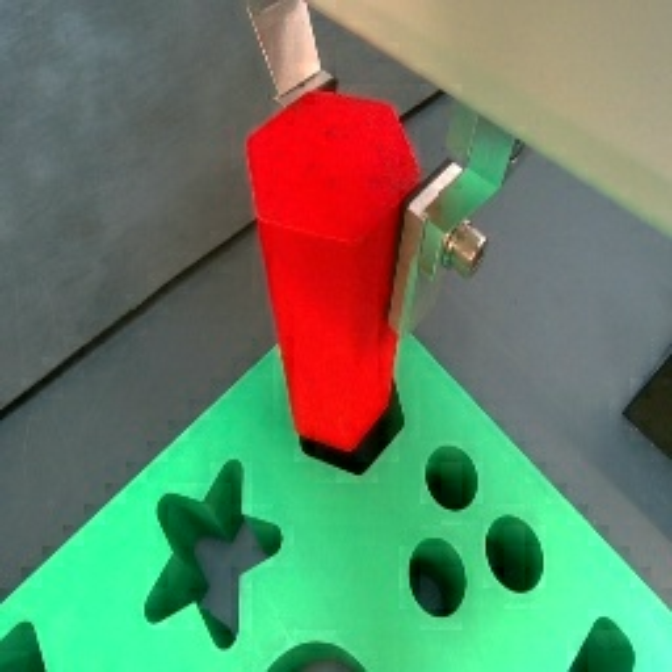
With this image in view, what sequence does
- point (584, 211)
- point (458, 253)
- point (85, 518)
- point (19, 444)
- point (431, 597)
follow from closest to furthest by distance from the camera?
point (458, 253), point (431, 597), point (85, 518), point (19, 444), point (584, 211)

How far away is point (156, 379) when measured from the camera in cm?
26.5

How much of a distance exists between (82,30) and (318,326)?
250 millimetres

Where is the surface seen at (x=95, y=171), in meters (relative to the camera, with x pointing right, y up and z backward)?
(-0.152, 0.082, -0.267)

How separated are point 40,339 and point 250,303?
0.134m

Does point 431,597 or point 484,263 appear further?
point 484,263

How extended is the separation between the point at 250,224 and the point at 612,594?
27.6 centimetres

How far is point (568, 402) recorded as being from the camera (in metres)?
0.240

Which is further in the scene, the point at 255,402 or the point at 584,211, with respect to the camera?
the point at 584,211

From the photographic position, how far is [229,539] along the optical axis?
210mm

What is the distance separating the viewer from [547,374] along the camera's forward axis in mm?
249

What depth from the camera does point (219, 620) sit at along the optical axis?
7.03 inches

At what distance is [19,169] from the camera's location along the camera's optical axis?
0.249m

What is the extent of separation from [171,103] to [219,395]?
0.157 meters

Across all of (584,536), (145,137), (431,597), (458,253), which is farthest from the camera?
(145,137)

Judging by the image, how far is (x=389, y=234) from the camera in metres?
0.110

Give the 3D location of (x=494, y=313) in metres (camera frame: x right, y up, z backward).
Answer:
(0.110, 0.013, -0.272)

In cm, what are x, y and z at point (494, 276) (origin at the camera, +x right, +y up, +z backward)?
(11.6, 3.2, -28.5)

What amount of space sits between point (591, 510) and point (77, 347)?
31.4 cm

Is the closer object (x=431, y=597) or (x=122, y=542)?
(x=122, y=542)

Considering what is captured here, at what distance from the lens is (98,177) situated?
26.7 centimetres

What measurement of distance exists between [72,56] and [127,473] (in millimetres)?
199

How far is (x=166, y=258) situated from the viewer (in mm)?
290
